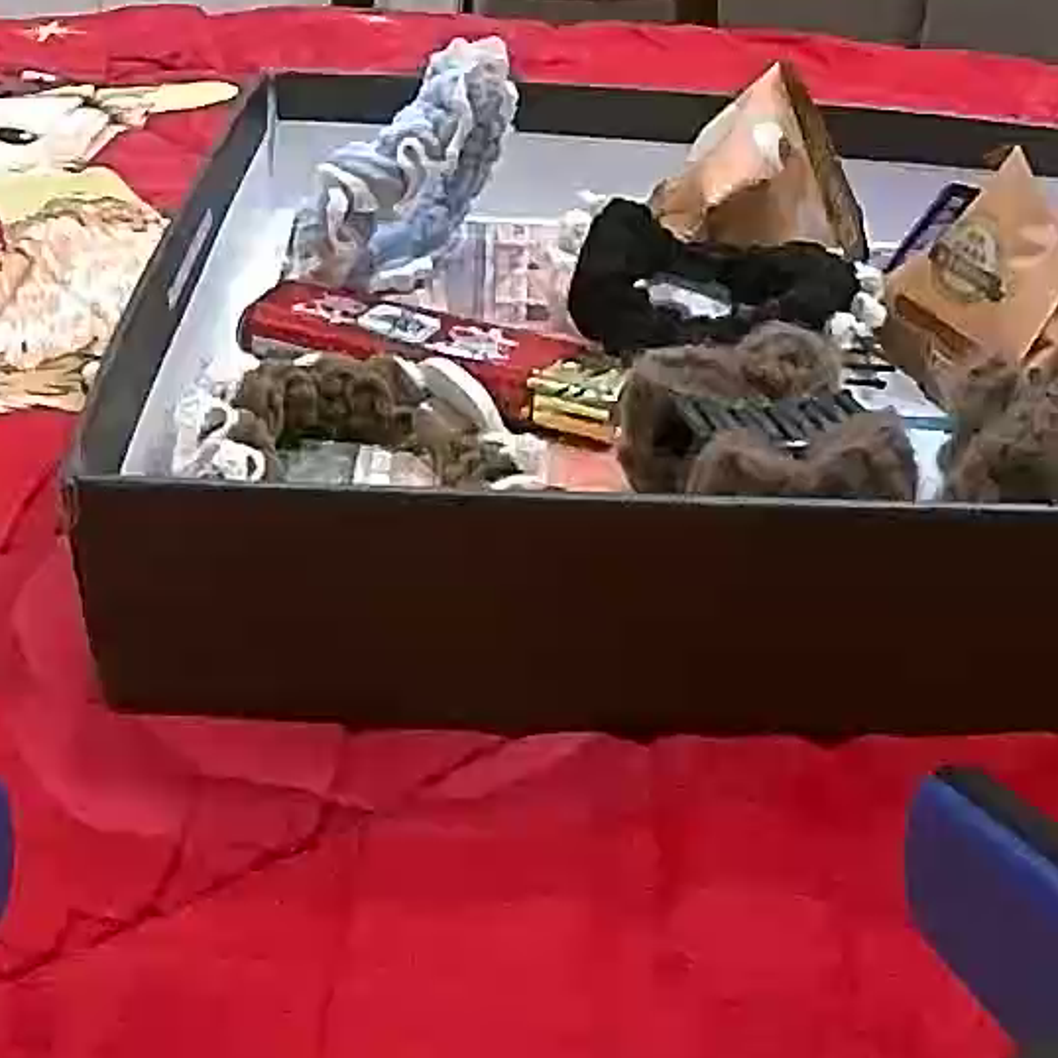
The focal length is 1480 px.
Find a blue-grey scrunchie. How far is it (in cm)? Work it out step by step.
Position in the image: (417, 168)
Edges: (342, 287), (475, 39)
Span in the image = √((475 − 342)² + (287 − 39)²) = 281 px
True span ≈ 6.2 cm
Distance = focal length × true span ÷ span in the image = 1480 × 6.2 ÷ 281 = 32.7 cm
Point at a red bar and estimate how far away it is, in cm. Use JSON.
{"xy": [408, 335], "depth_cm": 29.8}
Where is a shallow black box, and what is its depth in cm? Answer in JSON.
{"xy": [895, 610], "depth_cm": 20.9}
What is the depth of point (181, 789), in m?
0.207
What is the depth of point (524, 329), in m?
0.330
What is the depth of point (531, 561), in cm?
20.4
